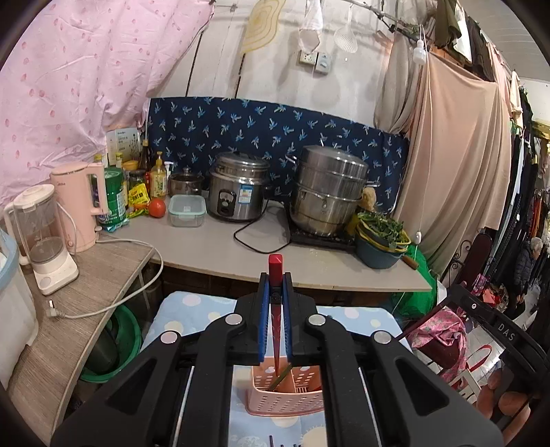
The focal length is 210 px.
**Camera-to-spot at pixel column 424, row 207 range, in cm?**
The spot at pixel column 424, row 207 is at a depth of 98.7 cm.

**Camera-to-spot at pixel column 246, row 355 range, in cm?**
The spot at pixel column 246, row 355 is at a depth of 6.4 cm.

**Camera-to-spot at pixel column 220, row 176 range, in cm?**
The spot at pixel column 220, row 176 is at a depth of 78.3 cm.

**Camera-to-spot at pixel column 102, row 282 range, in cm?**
The spot at pixel column 102, row 282 is at a depth of 37.0 cm.

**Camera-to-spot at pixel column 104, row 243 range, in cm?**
The spot at pixel column 104, row 243 is at a depth of 49.3 cm.

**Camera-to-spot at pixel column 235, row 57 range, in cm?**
The spot at pixel column 235, row 57 is at a depth of 87.3 cm.

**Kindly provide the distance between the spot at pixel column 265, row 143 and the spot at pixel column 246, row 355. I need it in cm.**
The segment joining the spot at pixel column 265, row 143 and the spot at pixel column 246, row 355 has a length of 102.9 cm.

